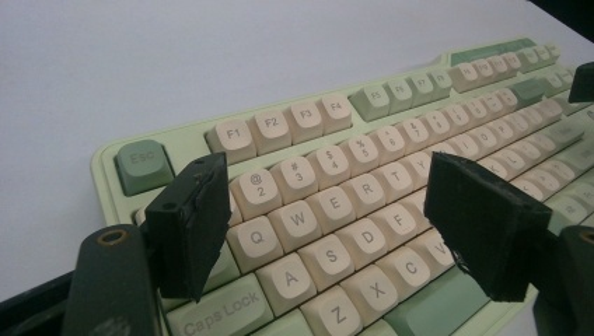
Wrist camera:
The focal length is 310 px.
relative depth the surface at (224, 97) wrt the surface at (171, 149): 7 cm.
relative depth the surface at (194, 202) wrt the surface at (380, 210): -7 cm.
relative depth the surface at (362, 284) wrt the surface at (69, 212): -2 cm.
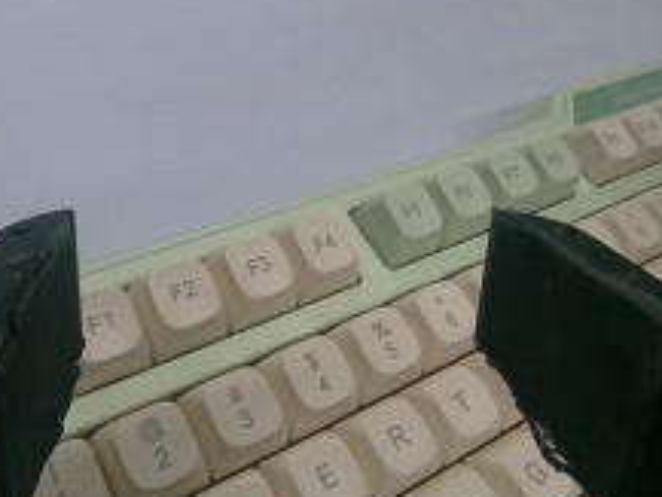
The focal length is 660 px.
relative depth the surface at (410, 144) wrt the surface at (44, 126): 5 cm.
